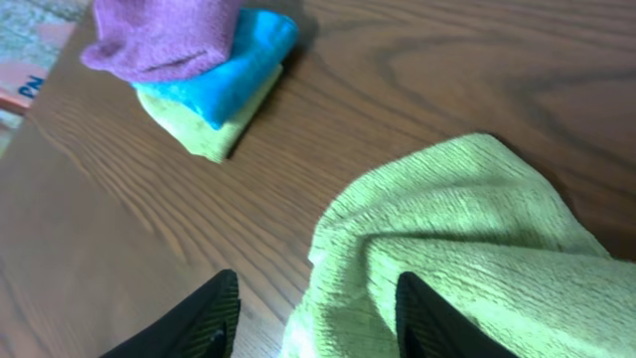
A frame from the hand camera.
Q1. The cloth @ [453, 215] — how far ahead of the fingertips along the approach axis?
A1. 91 millimetres

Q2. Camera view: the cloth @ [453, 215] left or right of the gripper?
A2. right

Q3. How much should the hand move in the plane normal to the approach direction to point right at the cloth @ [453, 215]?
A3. right: 81 millimetres, then down: 27 millimetres

